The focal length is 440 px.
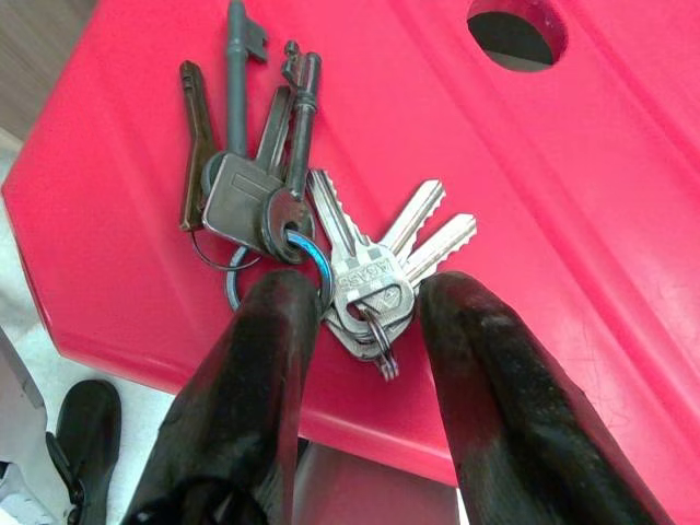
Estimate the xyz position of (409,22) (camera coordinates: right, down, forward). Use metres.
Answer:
(0.020, -0.074, 0.135)

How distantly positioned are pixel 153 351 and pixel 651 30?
0.551 ft

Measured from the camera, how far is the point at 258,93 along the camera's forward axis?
12.8 centimetres

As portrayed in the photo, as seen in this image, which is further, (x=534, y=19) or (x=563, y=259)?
(x=534, y=19)

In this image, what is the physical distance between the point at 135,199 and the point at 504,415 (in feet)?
0.347

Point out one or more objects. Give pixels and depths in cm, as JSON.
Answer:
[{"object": "keys", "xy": [298, 235], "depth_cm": 11.4}]

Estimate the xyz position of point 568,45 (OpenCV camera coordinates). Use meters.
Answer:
(0.067, -0.066, 0.131)

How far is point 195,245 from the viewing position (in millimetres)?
115

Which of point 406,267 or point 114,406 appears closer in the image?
point 406,267

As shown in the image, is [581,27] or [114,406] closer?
[581,27]

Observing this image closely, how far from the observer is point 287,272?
0.097 metres

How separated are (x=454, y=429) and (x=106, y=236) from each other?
0.321 feet

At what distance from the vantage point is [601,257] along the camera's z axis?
0.113 meters

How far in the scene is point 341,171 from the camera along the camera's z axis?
12.2cm

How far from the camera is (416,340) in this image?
0.110m

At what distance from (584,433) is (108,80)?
145mm

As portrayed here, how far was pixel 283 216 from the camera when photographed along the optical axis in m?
0.112

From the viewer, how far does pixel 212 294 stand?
113 millimetres
